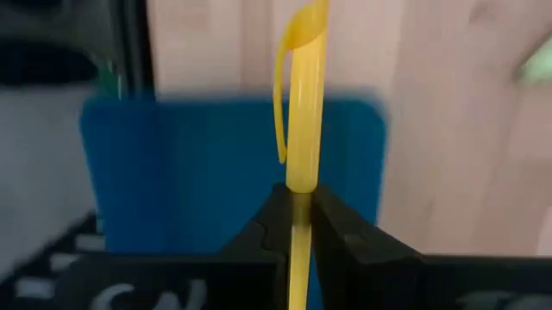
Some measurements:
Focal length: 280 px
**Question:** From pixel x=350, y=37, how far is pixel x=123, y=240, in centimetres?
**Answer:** Around 22.7 centimetres.

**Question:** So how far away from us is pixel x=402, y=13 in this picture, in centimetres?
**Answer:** 20.3 centimetres.

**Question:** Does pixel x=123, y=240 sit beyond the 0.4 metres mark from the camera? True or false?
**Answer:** false

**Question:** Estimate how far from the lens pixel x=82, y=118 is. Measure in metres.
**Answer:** Its depth is about 0.169 metres.

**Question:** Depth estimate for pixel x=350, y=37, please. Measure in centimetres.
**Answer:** Pixel x=350, y=37 sits about 21.0 centimetres away.

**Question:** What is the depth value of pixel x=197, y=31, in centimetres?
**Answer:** The depth is 21.7 centimetres.

